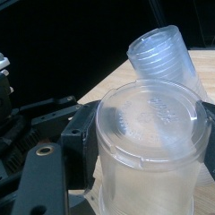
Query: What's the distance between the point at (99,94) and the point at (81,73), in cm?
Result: roughly 70.1cm
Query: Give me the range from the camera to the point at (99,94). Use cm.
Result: Close to 57.8cm.
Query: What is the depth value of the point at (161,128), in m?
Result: Approximately 0.080m.
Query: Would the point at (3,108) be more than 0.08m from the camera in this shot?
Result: Yep
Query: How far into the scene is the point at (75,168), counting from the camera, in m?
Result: Maybe 0.070m.
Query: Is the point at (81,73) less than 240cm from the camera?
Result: Yep
